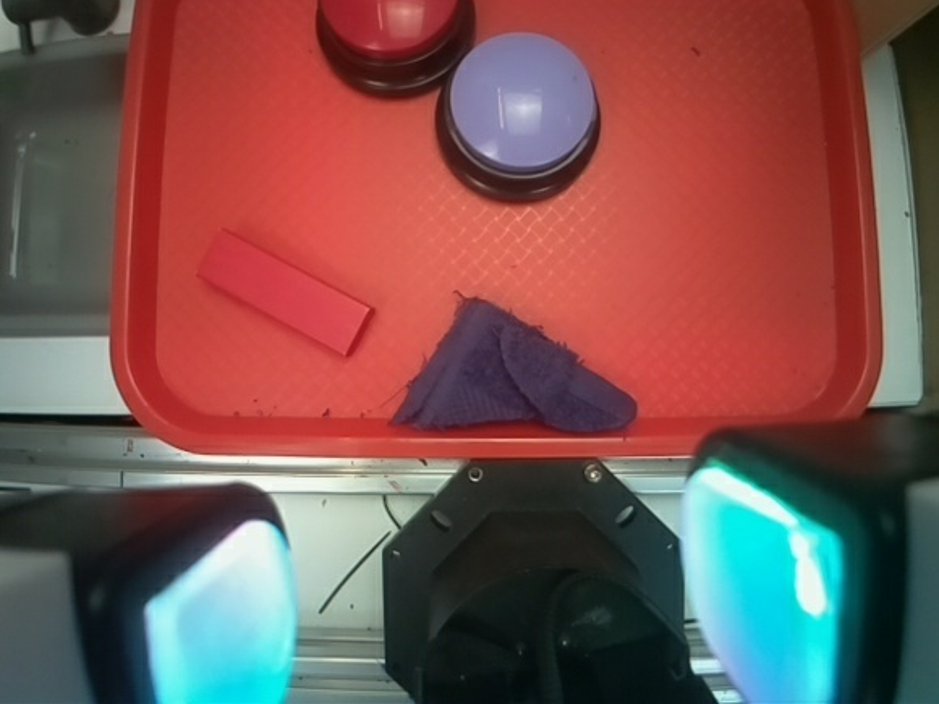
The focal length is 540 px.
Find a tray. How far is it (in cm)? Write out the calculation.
Position in the image: (729, 251)
Edge pixels: (118, 192), (871, 192)
Apparent size = 871 - 118 = 753 px
Real size: about 40.5 cm
Distance from the camera = focal length * real size / apparent size = 540 * 40.5 / 753 = 29.0 cm
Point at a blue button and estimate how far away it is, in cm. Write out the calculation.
Position in the image: (522, 109)
Edge pixels: (442, 106), (596, 106)
Apparent size = 596 - 442 = 154 px
Real size: about 7.6 cm
Distance from the camera = focal length * real size / apparent size = 540 * 7.6 / 154 = 26.6 cm
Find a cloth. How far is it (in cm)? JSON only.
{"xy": [518, 379], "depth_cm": 26.4}
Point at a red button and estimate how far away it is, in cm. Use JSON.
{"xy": [392, 5], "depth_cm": 25.7}
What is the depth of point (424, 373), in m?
0.28
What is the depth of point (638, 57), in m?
0.29
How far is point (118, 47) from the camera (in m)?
0.29
